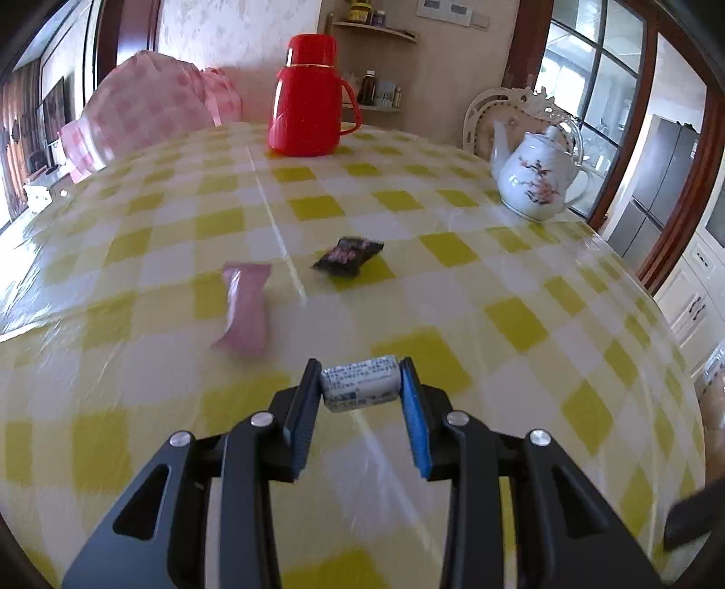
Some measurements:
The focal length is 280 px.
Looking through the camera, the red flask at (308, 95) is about 37.5 centimeters away.
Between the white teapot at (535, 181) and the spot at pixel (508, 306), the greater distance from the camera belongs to the white teapot at (535, 181).
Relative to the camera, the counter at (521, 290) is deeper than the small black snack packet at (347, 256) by 3.9 centimeters.
